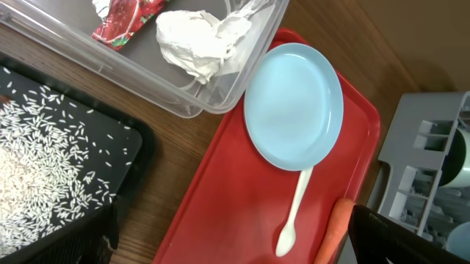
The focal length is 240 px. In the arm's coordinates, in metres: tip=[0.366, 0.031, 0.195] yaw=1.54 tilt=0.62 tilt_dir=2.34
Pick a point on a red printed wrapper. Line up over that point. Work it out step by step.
Red printed wrapper: pixel (131, 12)
Where the gripper would land: (155, 155)
Offset right in the picture ≈ -0.029 m
Offset up in the picture ≈ 0.154 m
Picture right, in the arm's axes = (cos(yaw), sin(yaw)) = (cos(1.54), sin(1.54)) = (0.031, 1.000)
Picture up, in the arm's axes = (-sin(yaw), cos(yaw)) = (-1.000, 0.031)
Move = offset right × picture right + offset up × picture up = -0.029 × (0.031, 1.000) + 0.154 × (-1.000, 0.031) = (-0.155, -0.024) m
Target = tip + move = (0.366, 0.031) + (-0.155, -0.024) = (0.211, 0.007) m
Distance to move = √((-0.155)² + (-0.024)²) = 0.157 m
Lined up already (within 0.02 m)? 0.157 ≥ 0.02, so no
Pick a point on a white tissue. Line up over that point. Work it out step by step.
White tissue: pixel (198, 39)
Where the gripper would land: (155, 155)
Offset right in the picture ≈ 0.033 m
Offset up in the picture ≈ 0.124 m
Picture right, in the arm's axes = (cos(yaw), sin(yaw)) = (cos(1.54), sin(1.54)) = (0.031, 1.000)
Picture up, in the arm's axes = (-sin(yaw), cos(yaw)) = (-1.000, 0.031)
Move = offset right × picture right + offset up × picture up = 0.033 × (0.031, 1.000) + 0.124 × (-1.000, 0.031) = (-0.123, 0.037) m
Target = tip + move = (0.366, 0.031) + (-0.123, 0.037) = (0.243, 0.068) m
Distance to move = √((-0.123)² + 0.037²) = 0.128 m
Lined up already (within 0.02 m)? 0.128 ≥ 0.02, so no
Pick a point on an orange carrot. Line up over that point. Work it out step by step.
Orange carrot: pixel (336, 228)
Where the gripper would land: (155, 155)
Offset right in the picture ≈ 0.286 m
Offset up in the picture ≈ -0.132 m
Picture right, in the arm's axes = (cos(yaw), sin(yaw)) = (cos(1.54), sin(1.54)) = (0.031, 1.000)
Picture up, in the arm's axes = (-sin(yaw), cos(yaw)) = (-1.000, 0.031)
Move = offset right × picture right + offset up × picture up = 0.286 × (0.031, 1.000) + (-0.132) × (-1.000, 0.031) = (0.141, 0.282) m
Target = tip + move = (0.366, 0.031) + (0.141, 0.282) = (0.507, 0.313) m
Distance to move = √(0.141² + 0.282²) = 0.315 m
Lined up already (within 0.02 m)? 0.315 ≥ 0.02, so no
